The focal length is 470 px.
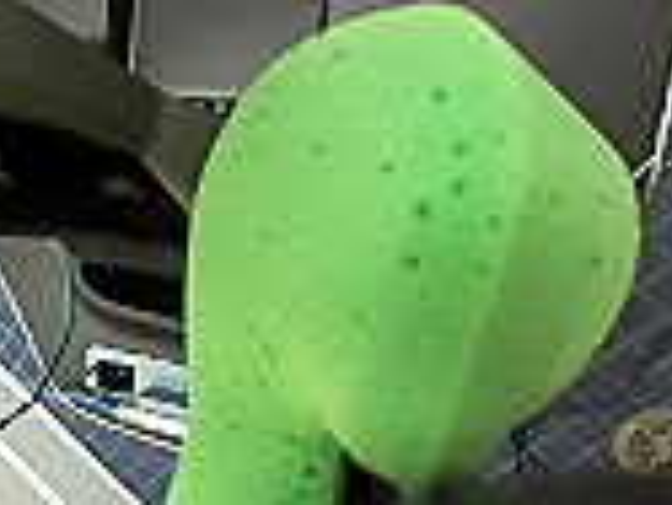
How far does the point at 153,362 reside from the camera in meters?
0.429

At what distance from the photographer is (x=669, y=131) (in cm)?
34.3

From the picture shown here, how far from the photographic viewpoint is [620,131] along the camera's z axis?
0.335m

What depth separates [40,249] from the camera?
429 millimetres

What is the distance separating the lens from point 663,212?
0.369 m

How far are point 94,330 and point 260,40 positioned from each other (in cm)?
30.8

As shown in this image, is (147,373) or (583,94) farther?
(147,373)

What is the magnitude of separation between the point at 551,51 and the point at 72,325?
46.4 cm

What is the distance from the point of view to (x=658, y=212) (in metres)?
0.368

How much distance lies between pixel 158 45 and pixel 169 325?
0.810ft

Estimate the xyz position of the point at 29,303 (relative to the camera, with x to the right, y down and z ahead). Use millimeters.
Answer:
(-305, 51, 443)

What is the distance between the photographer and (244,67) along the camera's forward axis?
0.394 metres

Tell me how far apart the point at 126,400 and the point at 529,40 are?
1.423 ft

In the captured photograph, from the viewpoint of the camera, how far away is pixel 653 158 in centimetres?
33.7

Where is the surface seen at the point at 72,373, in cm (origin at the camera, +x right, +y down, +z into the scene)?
(-26.3, 12.1, 44.7)

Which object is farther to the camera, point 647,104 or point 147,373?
point 147,373

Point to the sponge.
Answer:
(400, 271)

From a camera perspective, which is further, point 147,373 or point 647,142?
point 147,373
